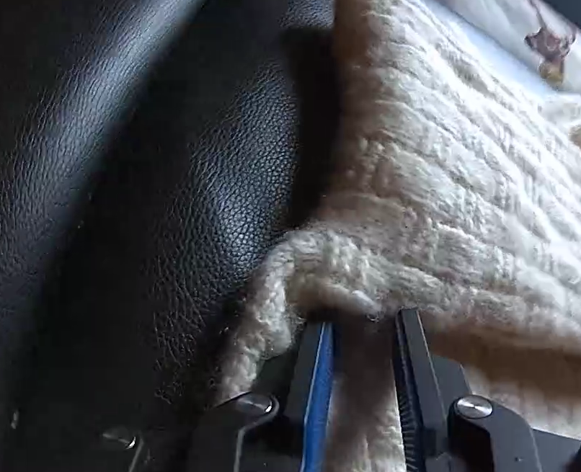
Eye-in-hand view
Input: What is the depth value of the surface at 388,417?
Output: Its depth is about 0.116 m.
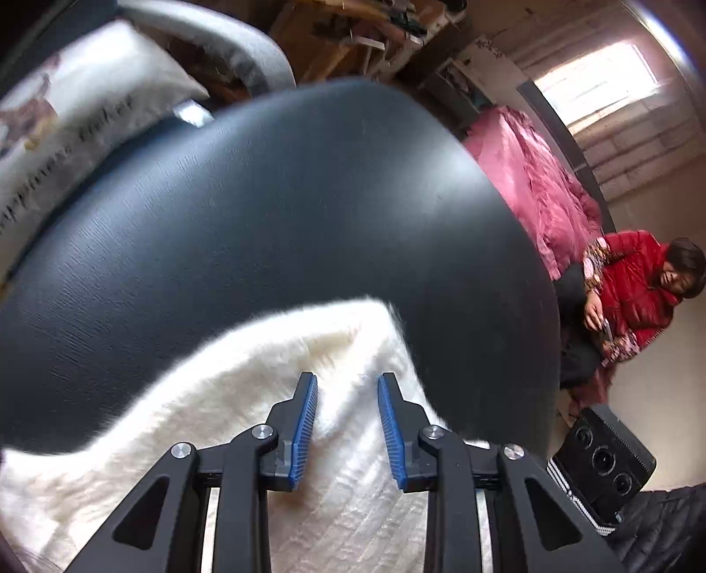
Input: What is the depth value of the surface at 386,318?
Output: Its depth is about 0.156 m.
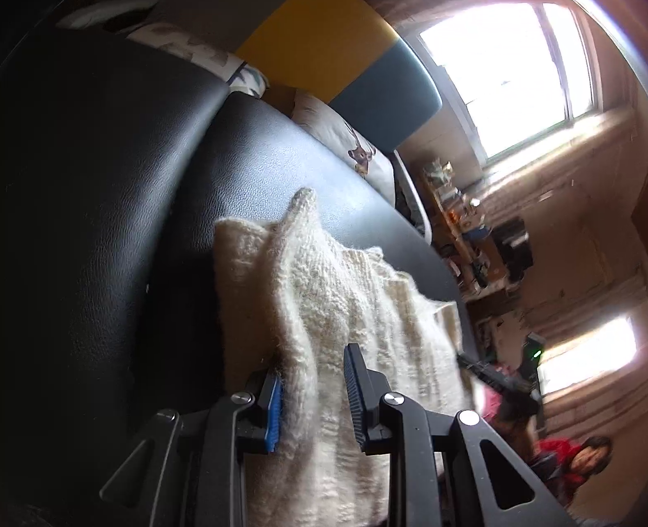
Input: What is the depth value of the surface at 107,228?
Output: Its depth is about 0.110 m.
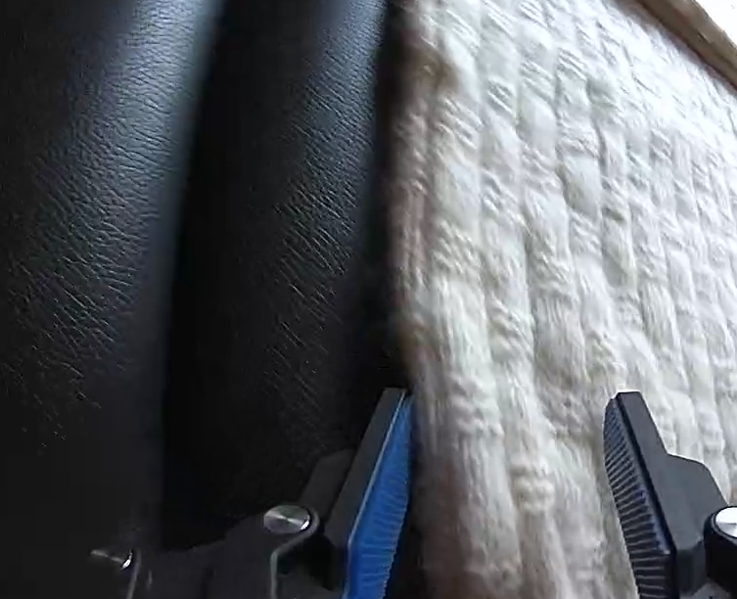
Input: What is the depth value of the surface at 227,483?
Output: Its depth is about 0.119 m.
